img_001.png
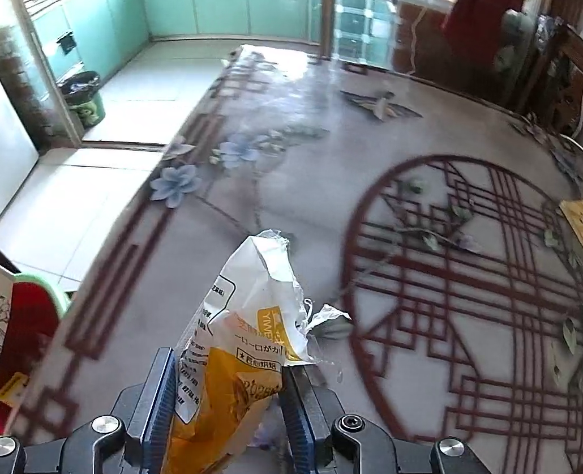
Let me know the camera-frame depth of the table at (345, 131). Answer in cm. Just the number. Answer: 45
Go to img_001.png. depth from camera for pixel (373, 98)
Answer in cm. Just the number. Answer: 51
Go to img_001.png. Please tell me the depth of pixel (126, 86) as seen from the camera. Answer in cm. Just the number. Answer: 193
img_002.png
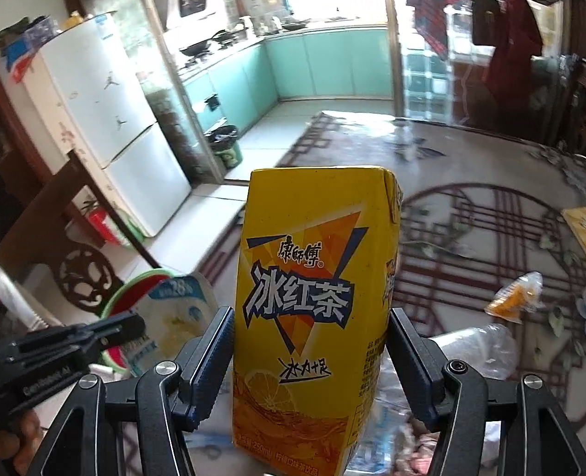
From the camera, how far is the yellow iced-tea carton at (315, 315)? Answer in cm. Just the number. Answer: 9
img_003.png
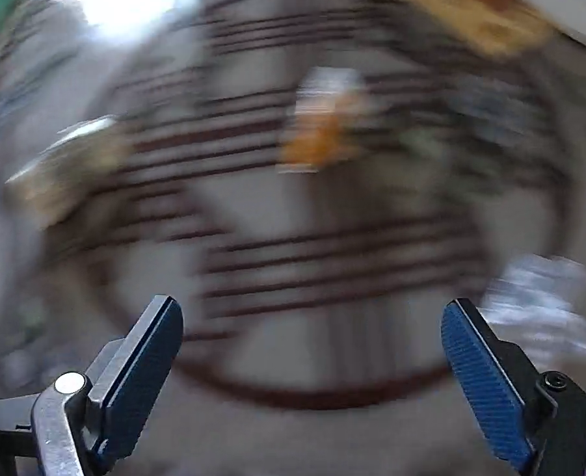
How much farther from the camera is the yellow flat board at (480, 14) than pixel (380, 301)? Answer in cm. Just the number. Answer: 10
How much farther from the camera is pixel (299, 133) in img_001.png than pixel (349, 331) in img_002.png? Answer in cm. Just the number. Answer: 36
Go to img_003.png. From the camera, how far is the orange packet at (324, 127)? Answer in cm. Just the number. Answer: 27
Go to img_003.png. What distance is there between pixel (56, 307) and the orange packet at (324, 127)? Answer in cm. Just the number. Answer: 25
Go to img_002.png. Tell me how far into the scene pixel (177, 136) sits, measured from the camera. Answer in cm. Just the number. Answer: 182
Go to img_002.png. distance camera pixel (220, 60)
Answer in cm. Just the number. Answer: 193
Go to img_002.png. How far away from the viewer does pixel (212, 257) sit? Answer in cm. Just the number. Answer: 45
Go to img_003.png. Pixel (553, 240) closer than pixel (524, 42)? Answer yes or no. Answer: Yes
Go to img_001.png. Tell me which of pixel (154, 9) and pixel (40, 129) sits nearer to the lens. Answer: pixel (40, 129)
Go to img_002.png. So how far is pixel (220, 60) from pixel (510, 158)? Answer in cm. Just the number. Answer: 223
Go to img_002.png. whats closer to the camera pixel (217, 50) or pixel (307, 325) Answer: pixel (307, 325)
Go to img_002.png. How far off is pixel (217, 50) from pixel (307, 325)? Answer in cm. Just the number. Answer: 275
